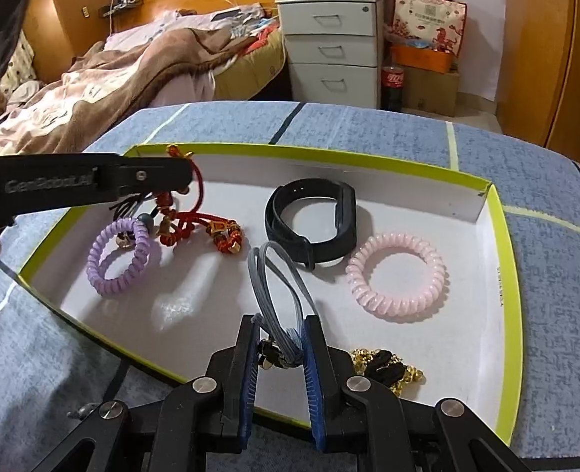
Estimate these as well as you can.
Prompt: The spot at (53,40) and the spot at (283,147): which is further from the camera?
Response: The spot at (53,40) is deeper.

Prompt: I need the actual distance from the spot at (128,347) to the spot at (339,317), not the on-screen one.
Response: Close to 11.3 cm.

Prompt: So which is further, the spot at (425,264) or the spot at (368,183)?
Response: Probably the spot at (368,183).

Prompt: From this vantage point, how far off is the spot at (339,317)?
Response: The depth is 14.4 cm.

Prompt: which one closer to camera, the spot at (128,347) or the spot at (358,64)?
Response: The spot at (128,347) sits closer.

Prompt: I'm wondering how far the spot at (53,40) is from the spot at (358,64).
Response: It's about 208.7 cm.

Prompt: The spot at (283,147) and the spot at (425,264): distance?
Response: The distance is about 11.5 cm.

